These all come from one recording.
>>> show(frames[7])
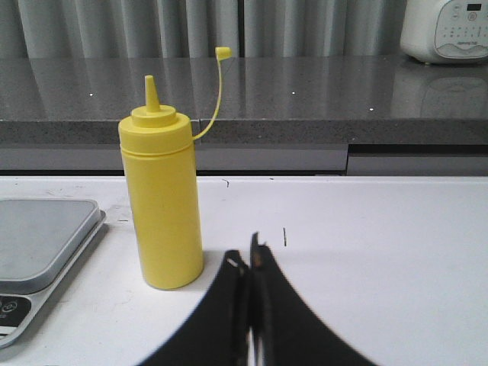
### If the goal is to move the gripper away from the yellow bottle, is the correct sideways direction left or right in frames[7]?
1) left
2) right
2

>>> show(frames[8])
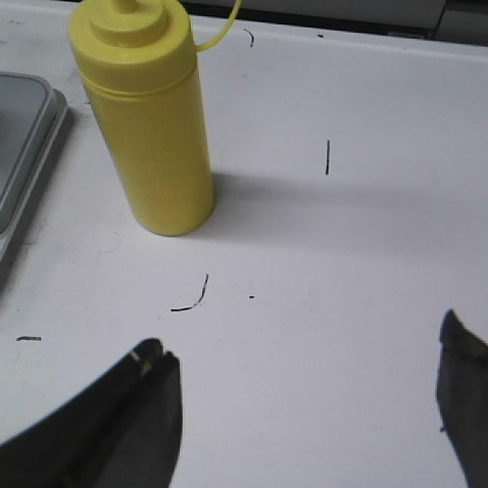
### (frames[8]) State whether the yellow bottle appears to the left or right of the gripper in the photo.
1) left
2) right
1

